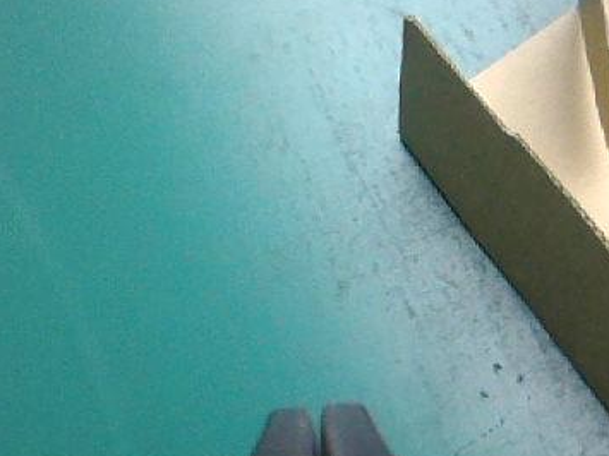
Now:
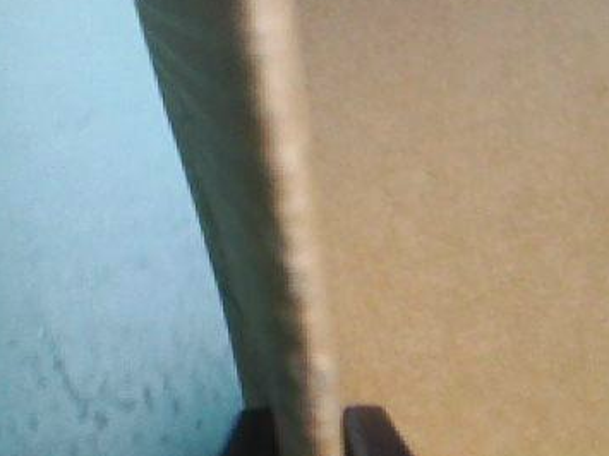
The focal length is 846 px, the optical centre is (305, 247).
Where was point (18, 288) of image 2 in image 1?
out of view
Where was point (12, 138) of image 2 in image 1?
out of view
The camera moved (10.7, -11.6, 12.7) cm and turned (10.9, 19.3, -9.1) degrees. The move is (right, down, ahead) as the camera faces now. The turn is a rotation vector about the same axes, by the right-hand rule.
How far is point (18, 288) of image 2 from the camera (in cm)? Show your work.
Same point in image 1: out of view, so can't triangulate
Depth ~ 35.0 cm
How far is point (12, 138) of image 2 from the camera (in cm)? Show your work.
Same point in image 1: out of view, so can't triangulate
Depth ~ 38.4 cm
